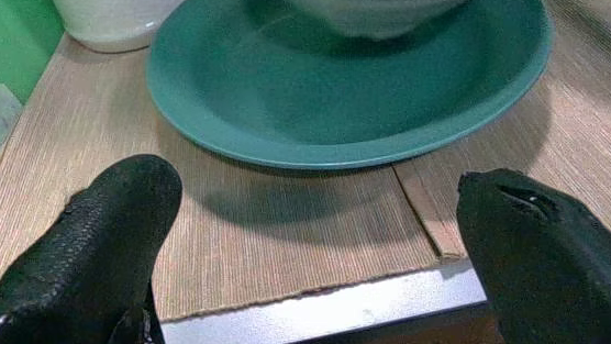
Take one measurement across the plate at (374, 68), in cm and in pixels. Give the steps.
True size ≈ 20.6 cm
Edge pixels: (147, 67), (544, 70)
Size in pixels = √((544 − 147)² + (70 − 67)²) = 397 px
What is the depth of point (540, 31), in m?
0.222
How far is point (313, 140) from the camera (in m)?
0.240
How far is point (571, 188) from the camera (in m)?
0.201
